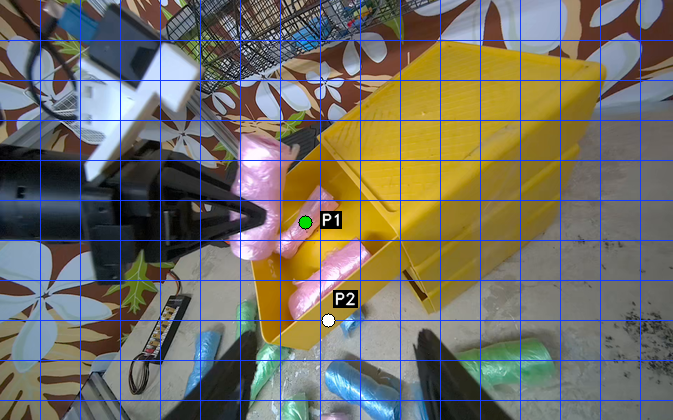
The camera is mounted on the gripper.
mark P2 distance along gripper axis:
9.3 centimetres
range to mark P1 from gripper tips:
21.7 centimetres
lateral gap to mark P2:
left by 0.7 centimetres
